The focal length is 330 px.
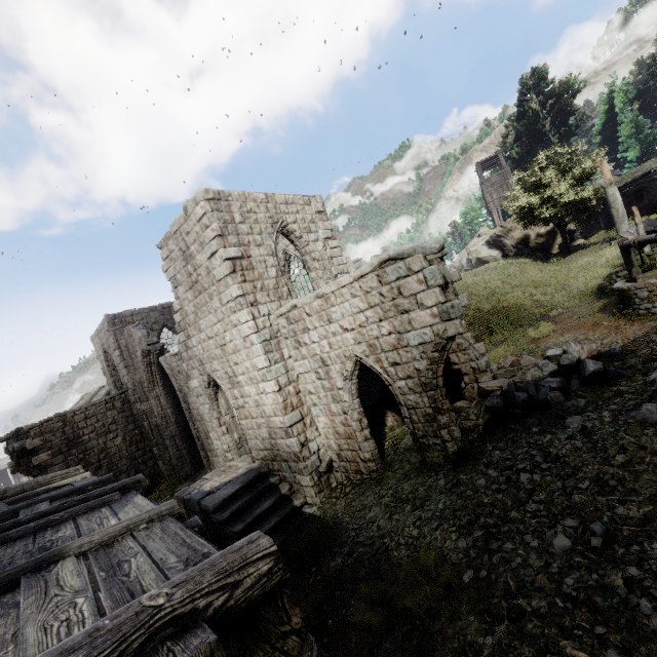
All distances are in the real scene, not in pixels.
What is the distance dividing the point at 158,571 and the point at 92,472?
66.9 ft

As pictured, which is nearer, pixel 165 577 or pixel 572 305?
pixel 165 577

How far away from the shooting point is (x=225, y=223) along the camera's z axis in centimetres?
1100

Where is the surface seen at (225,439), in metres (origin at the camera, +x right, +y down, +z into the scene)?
(-4.45, 4.80, 14.16)

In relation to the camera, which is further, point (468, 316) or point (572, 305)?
point (468, 316)

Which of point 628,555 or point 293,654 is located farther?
point 628,555

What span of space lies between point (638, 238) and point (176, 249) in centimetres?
1533

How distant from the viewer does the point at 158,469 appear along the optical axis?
20.3m

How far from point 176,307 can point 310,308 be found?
22.4 ft

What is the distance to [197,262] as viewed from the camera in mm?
11867

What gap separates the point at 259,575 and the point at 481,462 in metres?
6.89

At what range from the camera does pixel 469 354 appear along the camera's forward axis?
10.7 meters

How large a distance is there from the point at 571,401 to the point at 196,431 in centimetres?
1478

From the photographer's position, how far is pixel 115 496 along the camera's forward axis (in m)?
5.26

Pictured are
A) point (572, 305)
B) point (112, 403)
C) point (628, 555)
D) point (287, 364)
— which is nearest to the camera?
point (628, 555)

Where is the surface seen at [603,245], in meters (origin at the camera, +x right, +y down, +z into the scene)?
(16.05, -4.83, 19.20)

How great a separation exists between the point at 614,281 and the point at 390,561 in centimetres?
1285

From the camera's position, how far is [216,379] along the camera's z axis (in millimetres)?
13070

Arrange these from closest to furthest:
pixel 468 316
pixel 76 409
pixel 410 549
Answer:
pixel 410 549 → pixel 468 316 → pixel 76 409

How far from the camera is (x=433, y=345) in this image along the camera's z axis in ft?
26.0

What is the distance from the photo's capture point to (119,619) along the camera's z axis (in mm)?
1932

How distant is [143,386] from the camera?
767 inches

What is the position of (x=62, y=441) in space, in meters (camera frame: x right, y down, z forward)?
(-14.41, 6.13, 17.77)
